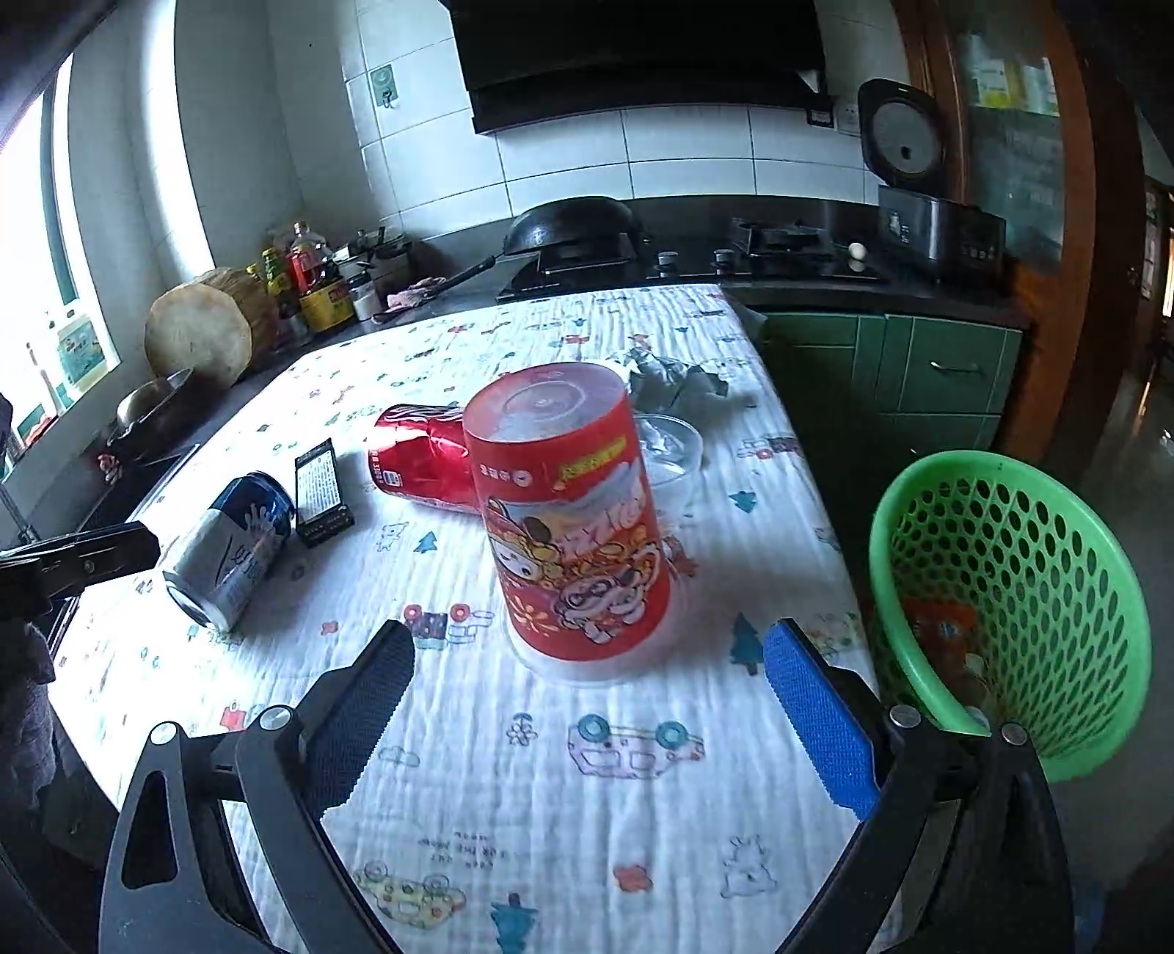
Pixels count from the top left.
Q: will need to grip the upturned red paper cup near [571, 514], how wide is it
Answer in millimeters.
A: Approximately 60 mm.
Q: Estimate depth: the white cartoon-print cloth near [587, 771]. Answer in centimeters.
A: Approximately 15.6 cm.
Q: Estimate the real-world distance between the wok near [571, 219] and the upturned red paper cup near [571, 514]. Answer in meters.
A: Approximately 0.873 m.
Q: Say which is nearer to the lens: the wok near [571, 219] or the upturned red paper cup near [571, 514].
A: The upturned red paper cup.
